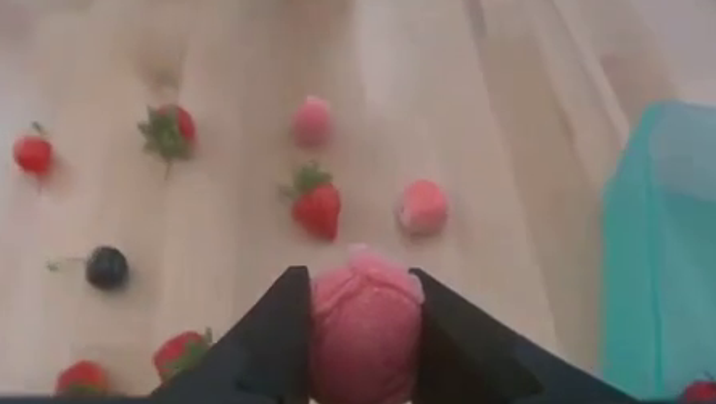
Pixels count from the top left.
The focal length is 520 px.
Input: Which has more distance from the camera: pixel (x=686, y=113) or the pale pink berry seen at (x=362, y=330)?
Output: Pixel (x=686, y=113) is deeper.
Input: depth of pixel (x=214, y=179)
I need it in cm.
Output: It's roughly 35.5 centimeters from the lens.
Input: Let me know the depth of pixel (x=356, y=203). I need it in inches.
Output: It's 13.8 inches away.
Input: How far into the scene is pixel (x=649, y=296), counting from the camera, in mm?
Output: The camera is 280 millimeters from pixel (x=649, y=296).
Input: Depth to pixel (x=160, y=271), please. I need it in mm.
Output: It's roughly 313 millimeters from the lens.
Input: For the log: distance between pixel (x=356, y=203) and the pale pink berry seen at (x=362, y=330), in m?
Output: That's roughly 0.266 meters.
